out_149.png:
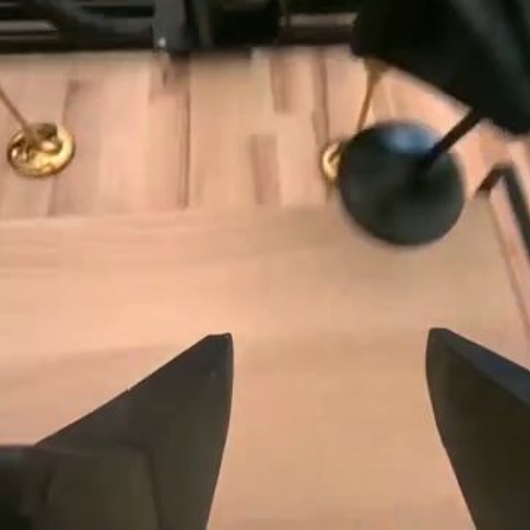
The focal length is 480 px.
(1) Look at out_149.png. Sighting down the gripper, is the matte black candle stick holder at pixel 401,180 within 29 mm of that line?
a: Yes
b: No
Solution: b
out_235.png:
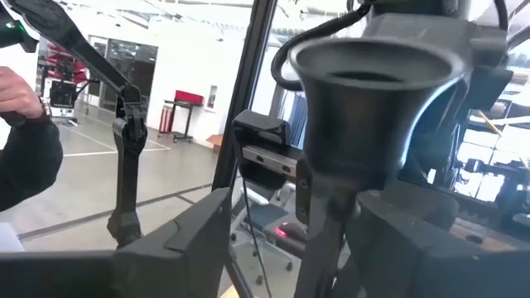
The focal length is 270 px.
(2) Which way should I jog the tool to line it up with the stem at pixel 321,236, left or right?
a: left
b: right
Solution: b
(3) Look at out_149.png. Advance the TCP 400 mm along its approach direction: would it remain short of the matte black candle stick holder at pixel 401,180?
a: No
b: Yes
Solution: a
